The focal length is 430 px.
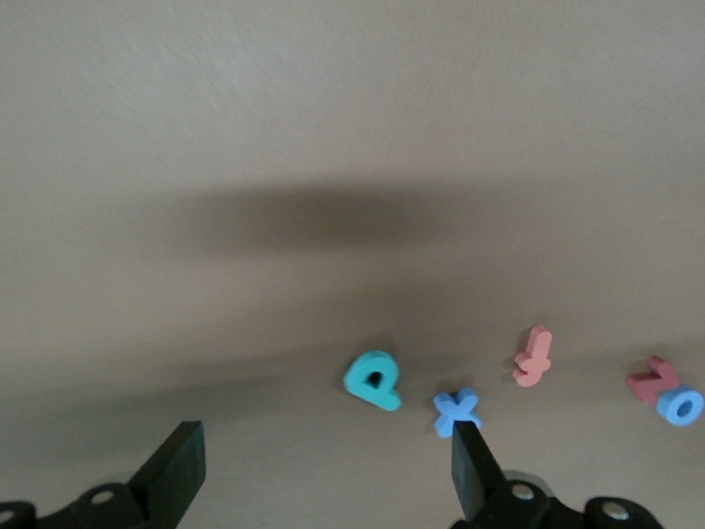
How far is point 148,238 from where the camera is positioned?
18.5cm

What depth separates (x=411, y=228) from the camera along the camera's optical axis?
204 millimetres

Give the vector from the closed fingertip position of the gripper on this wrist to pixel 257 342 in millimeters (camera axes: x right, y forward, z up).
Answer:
(-38, 44, 27)

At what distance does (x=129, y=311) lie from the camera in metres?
0.194

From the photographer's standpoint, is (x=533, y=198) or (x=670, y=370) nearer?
(x=533, y=198)

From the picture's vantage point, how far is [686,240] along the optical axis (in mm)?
232

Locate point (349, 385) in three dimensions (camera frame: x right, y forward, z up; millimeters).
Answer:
(-3, 217, -59)

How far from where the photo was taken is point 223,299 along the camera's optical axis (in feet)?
0.653

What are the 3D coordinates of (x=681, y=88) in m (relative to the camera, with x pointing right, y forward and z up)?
(0.157, 0.205, 0.087)

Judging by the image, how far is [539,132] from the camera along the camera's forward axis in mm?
200

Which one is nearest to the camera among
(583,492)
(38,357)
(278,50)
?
(278,50)

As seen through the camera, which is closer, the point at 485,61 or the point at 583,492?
the point at 485,61

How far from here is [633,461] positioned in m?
0.277

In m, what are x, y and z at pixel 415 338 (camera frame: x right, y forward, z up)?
(0.031, 0.222, -0.036)

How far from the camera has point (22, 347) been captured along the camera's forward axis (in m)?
0.191

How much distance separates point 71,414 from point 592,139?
285 mm

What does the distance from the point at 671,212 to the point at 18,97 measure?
0.306 metres

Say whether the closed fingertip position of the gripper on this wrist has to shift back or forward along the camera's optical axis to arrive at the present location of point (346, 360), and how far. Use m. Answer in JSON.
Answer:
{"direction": "forward", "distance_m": 0.055}

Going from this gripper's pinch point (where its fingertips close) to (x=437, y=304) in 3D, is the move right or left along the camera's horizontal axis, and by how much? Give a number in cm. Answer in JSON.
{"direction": "right", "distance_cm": 5.2}

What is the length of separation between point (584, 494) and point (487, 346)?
142mm

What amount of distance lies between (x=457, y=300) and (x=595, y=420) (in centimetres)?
12.9

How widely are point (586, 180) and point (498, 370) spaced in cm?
11.0

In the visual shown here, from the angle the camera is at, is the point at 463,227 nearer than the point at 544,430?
Yes

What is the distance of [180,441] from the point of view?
13.3 centimetres

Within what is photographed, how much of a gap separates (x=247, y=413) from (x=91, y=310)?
8.9 cm

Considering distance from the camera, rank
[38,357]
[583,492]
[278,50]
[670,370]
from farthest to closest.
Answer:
[583,492]
[670,370]
[38,357]
[278,50]

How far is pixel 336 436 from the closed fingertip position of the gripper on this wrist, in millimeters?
74
